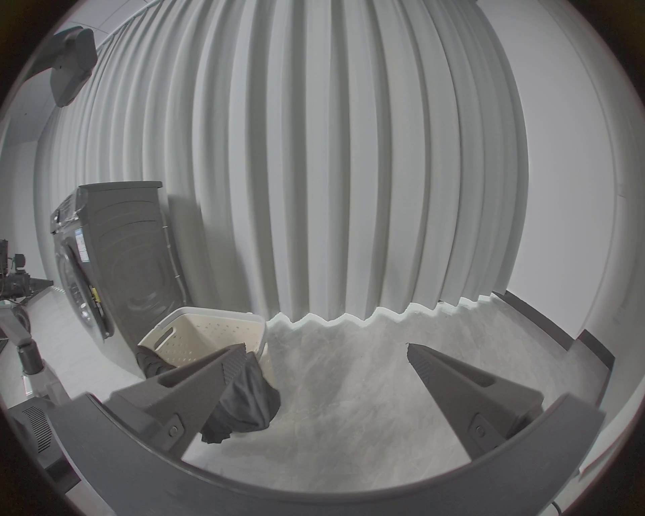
Input: Report the depth value at the point at <184, 231>. Use a full sentence.
Output: Seen from the camera, the point at <184, 231> lies at a depth of 783 millimeters.
Input: How far is the point at <401, 221> to the point at <342, 153>? Use a full sentence.
Output: The Euclidean distance from the point at <401, 221> to the point at <342, 153> measures 448 millimeters.
Input: Depth-wise, the point at <479, 313> or the point at <381, 169>: which comes first? Use a full sentence.
Output: Comparing the point at <479, 313> and the point at <381, 169>, the smaller distance from the camera belongs to the point at <381, 169>.
Input: Could you estimate how far the point at <288, 176> is from the camera? Use a full sentence.
Output: The estimated depth of the point at <288, 176> from the camera is 721 millimeters.
